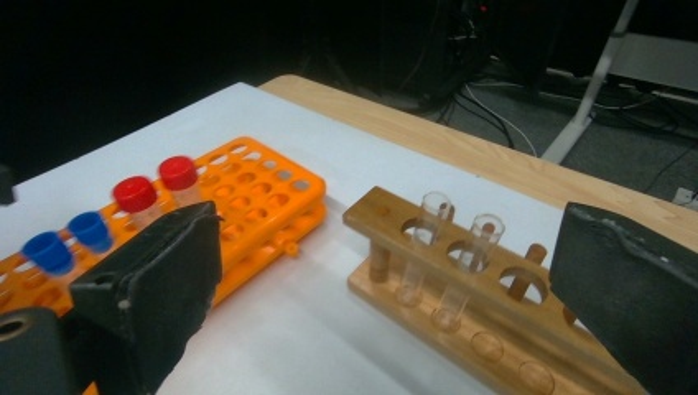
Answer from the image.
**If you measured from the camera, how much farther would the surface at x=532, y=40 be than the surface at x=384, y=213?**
1280 millimetres

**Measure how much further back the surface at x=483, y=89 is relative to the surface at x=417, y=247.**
1644 millimetres

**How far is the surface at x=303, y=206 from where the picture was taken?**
289 millimetres

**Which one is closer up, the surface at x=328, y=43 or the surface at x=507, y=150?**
the surface at x=507, y=150

